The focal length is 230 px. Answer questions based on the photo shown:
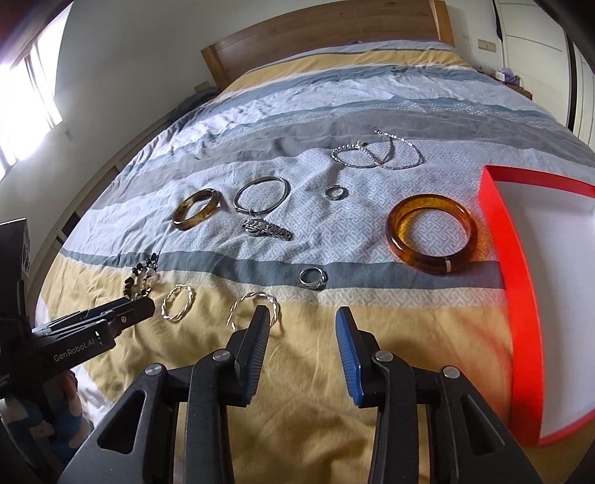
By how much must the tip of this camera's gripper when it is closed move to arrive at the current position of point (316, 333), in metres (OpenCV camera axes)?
(0.008, 0.016, 0.017)

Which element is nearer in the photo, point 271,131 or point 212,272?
point 212,272

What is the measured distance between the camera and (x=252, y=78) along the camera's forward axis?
42.05 inches

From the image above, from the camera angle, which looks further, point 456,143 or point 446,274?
point 456,143

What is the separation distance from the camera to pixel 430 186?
0.191 m

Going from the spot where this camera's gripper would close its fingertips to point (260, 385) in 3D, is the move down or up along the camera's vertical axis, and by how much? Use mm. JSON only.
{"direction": "down", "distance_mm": 49}

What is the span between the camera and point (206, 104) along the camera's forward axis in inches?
44.98

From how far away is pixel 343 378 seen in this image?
121 millimetres

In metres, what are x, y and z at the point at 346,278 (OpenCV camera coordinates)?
(0.032, 0.018, 0.165)

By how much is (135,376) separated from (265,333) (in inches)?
6.35

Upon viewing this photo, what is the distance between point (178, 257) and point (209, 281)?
0.068m

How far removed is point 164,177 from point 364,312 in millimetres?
529

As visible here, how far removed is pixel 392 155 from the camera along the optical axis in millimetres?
242

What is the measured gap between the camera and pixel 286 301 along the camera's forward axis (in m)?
0.169

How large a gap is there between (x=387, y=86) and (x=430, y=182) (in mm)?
488

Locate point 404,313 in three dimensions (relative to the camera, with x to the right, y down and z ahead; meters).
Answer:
(0.066, 0.038, 0.135)

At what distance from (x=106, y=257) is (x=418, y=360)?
1.606 feet

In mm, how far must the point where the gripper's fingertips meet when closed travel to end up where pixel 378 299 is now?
53

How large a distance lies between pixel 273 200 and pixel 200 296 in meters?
0.132

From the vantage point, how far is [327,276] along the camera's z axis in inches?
6.76

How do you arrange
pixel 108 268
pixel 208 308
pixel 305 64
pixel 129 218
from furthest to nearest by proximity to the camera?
pixel 305 64
pixel 129 218
pixel 108 268
pixel 208 308

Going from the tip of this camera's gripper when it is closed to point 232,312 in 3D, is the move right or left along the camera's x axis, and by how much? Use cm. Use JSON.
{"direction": "left", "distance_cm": 5.7}

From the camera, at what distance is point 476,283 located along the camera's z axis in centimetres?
12.6

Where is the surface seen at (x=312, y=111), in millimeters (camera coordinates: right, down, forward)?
(21, -316, 441)

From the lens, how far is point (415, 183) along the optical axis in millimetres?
199

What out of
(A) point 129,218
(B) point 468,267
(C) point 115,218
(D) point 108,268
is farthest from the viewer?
(C) point 115,218
